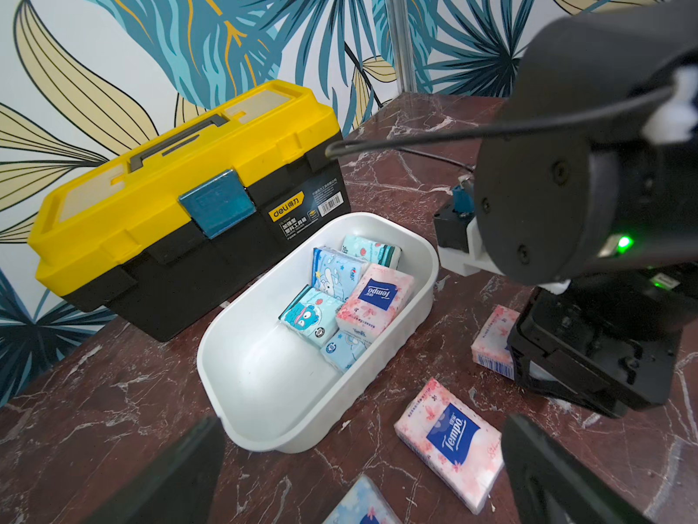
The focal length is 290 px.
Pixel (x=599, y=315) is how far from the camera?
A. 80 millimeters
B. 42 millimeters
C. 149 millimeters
C.
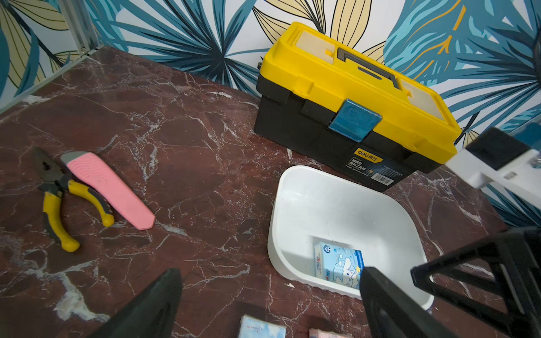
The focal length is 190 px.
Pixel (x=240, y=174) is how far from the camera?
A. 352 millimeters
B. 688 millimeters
A.
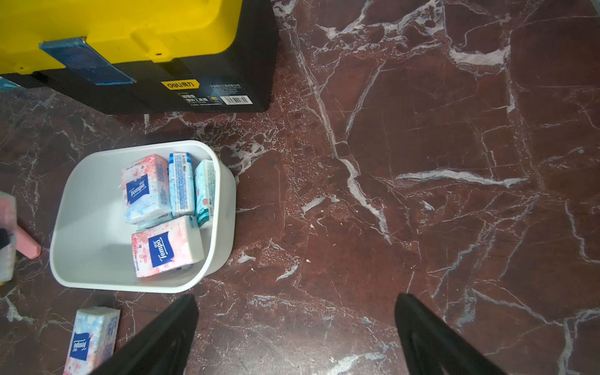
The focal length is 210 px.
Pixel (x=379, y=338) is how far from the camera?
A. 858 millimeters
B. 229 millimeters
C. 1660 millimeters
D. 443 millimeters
B.
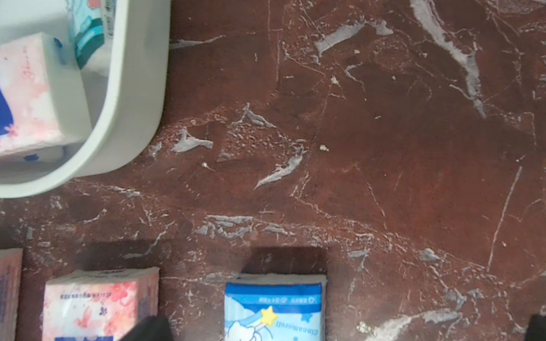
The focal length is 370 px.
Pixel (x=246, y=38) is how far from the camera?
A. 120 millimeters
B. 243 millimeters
B.
